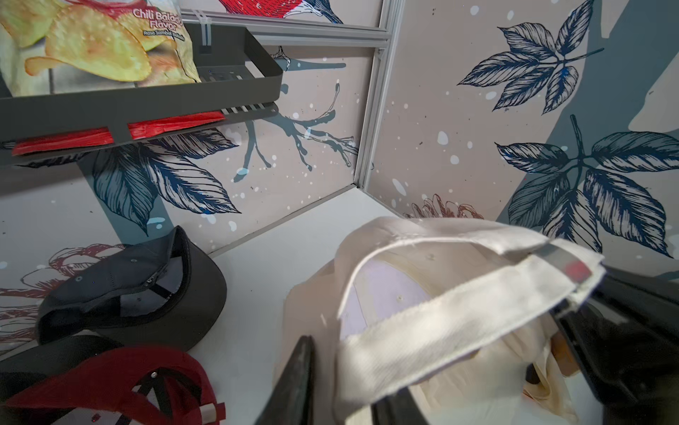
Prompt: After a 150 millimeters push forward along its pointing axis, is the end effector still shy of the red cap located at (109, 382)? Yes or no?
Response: No.

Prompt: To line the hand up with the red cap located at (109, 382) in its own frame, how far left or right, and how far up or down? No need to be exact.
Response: 228 millimeters left, 165 millimeters down.

